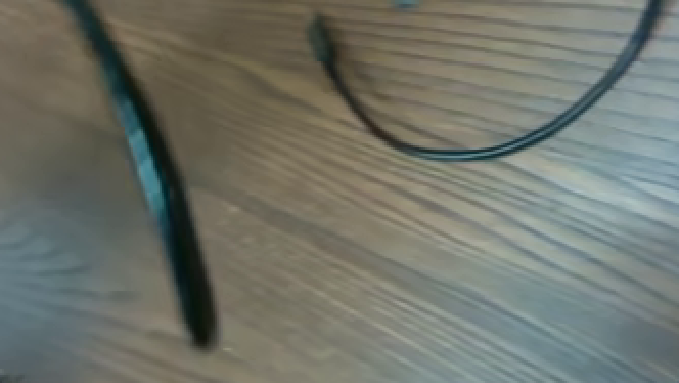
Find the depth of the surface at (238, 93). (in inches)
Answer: Its depth is about 15.1 inches.
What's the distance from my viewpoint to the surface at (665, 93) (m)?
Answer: Estimated at 0.264 metres.
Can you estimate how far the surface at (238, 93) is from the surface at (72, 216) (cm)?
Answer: 16.6 centimetres
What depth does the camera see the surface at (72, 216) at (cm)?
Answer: I'd say 46.2 centimetres.
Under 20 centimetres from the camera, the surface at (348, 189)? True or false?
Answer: False.
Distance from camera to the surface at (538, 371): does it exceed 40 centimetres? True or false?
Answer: False.
